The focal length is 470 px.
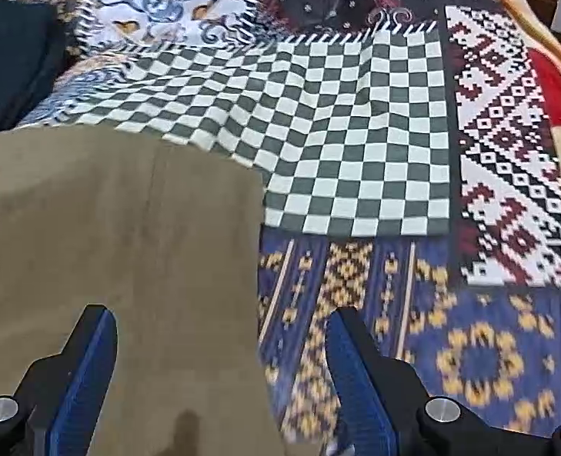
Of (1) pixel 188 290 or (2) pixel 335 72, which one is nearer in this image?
(1) pixel 188 290

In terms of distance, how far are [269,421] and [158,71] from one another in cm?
30.2

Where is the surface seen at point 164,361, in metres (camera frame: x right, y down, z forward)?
(-0.052, 0.062, 0.207)

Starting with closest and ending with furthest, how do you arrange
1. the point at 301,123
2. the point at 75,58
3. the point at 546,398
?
the point at 546,398 < the point at 301,123 < the point at 75,58

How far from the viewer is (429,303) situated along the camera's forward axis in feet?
0.770

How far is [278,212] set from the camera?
0.966 ft

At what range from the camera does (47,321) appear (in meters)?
0.197

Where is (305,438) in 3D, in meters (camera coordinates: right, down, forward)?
(0.013, 0.096, 0.203)

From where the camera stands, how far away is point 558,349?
197 millimetres

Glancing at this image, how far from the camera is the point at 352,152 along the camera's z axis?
0.314 metres

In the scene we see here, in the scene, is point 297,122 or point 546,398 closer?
point 546,398

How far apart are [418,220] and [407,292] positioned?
4.9 cm

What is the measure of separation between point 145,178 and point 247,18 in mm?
234

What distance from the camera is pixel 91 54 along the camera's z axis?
16.54 inches

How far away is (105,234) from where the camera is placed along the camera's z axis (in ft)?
0.762

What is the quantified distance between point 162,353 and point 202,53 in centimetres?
28.5

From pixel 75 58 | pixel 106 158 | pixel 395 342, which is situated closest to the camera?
pixel 395 342

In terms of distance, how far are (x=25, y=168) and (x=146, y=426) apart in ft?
0.498

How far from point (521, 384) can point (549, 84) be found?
0.732ft

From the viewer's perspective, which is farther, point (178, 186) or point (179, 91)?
point (179, 91)

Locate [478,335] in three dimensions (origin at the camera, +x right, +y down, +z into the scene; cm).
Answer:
(9.7, 5.3, 21.4)

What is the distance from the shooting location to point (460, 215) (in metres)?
0.262

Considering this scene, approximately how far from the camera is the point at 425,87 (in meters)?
0.330
